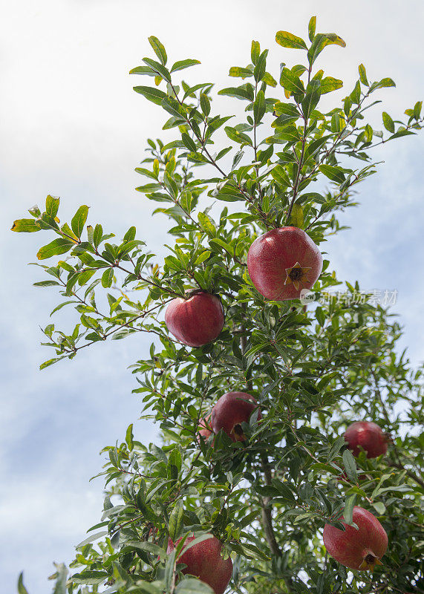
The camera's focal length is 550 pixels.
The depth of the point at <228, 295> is 37 in.
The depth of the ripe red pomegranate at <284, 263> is 28 in.
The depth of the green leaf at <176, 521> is 24 in.
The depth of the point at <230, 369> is 33 in.
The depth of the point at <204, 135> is 30 in.
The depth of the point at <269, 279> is 28 in.
